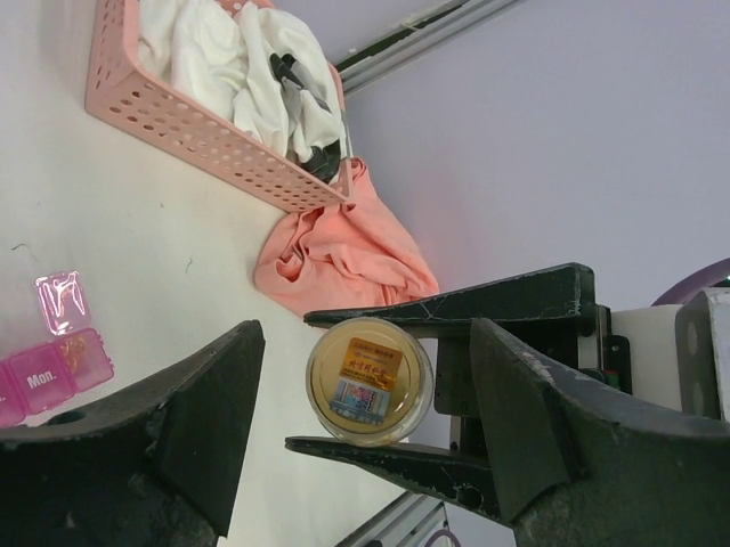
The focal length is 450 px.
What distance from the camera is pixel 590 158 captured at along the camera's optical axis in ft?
2.124

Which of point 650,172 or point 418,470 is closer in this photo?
point 418,470

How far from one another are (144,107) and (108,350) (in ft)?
0.647

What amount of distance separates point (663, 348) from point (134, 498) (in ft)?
0.543

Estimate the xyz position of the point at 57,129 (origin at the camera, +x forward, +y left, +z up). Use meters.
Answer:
(0.342, 0.244, 0.111)

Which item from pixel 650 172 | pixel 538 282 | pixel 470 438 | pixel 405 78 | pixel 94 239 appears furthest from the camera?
pixel 405 78

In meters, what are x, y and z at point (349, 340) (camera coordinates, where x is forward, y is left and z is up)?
(0.163, 0.008, -0.025)

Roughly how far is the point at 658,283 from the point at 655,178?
0.144m

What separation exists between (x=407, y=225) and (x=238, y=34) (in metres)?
0.411

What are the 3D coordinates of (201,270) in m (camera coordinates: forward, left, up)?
(0.427, 0.164, 0.002)

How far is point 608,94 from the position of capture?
64.2 cm

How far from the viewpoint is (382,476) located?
18.0 centimetres

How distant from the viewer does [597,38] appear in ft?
2.147

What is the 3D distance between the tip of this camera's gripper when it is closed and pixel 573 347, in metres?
0.087

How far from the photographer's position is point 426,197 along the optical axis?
30.31 inches

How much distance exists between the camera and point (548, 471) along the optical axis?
0.275 feet

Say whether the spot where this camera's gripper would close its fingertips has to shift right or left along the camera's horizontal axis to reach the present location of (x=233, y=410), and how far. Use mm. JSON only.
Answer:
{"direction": "left", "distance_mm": 34}

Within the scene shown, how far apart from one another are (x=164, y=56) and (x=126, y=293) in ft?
0.680

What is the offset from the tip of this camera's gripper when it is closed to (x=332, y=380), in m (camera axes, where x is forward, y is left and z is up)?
(0.015, 0.012, -0.020)

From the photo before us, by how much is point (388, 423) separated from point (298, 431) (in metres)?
0.359

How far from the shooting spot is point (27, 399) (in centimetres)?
26.2

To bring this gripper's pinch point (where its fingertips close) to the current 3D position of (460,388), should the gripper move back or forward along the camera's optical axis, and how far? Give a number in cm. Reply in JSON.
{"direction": "forward", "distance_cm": 6.9}

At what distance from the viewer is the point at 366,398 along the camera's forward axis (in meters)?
0.159

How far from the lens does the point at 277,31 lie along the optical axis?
48.0cm

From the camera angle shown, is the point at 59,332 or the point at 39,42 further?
the point at 39,42

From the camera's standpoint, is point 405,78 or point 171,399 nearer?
point 171,399

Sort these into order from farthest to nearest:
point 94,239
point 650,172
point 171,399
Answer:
point 650,172
point 94,239
point 171,399
